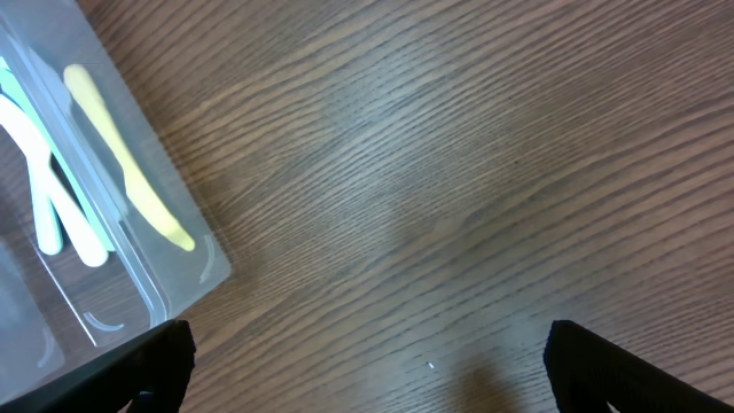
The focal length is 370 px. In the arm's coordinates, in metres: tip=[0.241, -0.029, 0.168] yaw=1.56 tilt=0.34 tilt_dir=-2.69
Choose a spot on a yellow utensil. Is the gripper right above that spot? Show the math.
Yellow utensil: at (146, 201)
Where the gripper would land: (403, 222)
Error right in the picture ≈ -0.201 m
Error up in the picture ≈ 0.013 m
Picture right, in the arm's axes = (cos(yaw), sin(yaw)) = (cos(1.56), sin(1.56)) = (0.011, 1.000)
Picture up, in the arm's axes = (-sin(yaw), cos(yaw)) = (-1.000, 0.011)
Move = error right × picture right + error up × picture up = -0.201 × (0.011, 1.000) + 0.013 × (-1.000, 0.011) = (-0.015, -0.201) m
New position = tip + move = (0.241, -0.029) + (-0.015, -0.201) = (0.226, -0.230) m
Distance to move = √((-0.015)² + (-0.201)²) = 0.202 m
Lined up (within 0.02 m)? 0.202 ≥ 0.02, so no
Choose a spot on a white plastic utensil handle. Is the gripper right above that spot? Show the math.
White plastic utensil handle: at (16, 122)
Where the gripper would land: (403, 222)
Error right in the picture ≈ -0.321 m
Error up in the picture ≈ 0.076 m
Picture right, in the arm's axes = (cos(yaw), sin(yaw)) = (cos(1.56), sin(1.56)) = (0.011, 1.000)
Picture up, in the arm's axes = (-sin(yaw), cos(yaw)) = (-1.000, 0.011)
Move = error right × picture right + error up × picture up = -0.321 × (0.011, 1.000) + 0.076 × (-1.000, 0.011) = (-0.080, -0.320) m
New position = tip + move = (0.241, -0.029) + (-0.080, -0.320) = (0.161, -0.349) m
Distance to move = √((-0.080)² + (-0.320)²) = 0.330 m
Lined up (within 0.02 m)? 0.330 ≥ 0.02, so no
